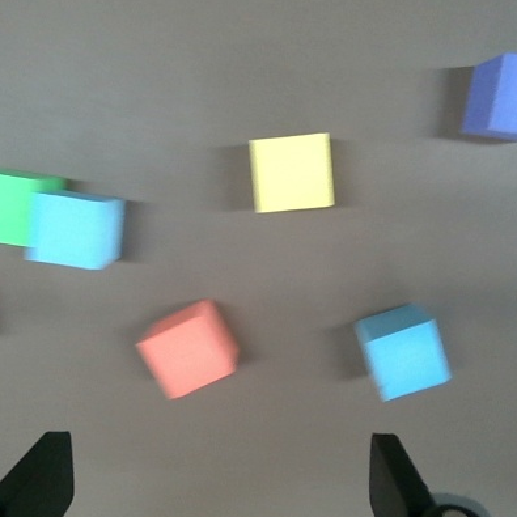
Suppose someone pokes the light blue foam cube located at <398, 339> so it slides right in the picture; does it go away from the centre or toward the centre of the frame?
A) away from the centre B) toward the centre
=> A)
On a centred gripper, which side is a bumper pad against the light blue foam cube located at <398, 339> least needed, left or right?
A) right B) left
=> B)
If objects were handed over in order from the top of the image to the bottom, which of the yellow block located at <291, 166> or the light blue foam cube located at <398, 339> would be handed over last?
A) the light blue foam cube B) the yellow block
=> A)
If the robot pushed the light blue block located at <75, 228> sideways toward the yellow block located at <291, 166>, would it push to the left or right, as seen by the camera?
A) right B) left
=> A)
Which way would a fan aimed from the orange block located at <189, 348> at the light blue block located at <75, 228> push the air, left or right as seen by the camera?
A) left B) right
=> A)
